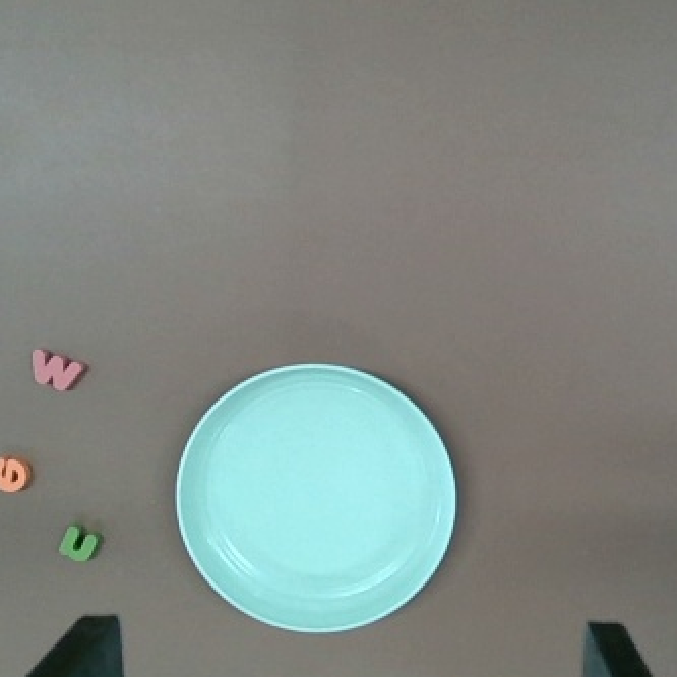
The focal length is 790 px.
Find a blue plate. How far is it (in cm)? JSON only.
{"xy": [314, 482], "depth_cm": 57.7}
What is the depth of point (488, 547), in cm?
58.6
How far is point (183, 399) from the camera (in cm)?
57.5
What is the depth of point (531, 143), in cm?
54.9
